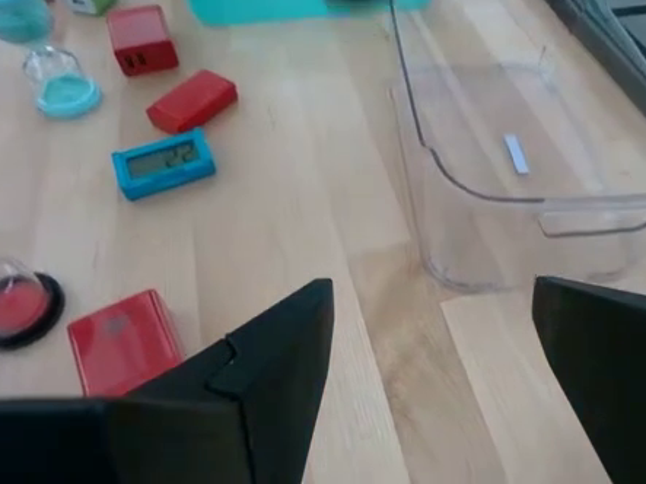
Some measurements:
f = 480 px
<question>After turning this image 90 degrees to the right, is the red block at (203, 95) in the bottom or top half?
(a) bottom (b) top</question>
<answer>b</answer>
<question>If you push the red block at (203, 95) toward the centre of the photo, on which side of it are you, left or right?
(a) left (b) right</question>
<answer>a</answer>
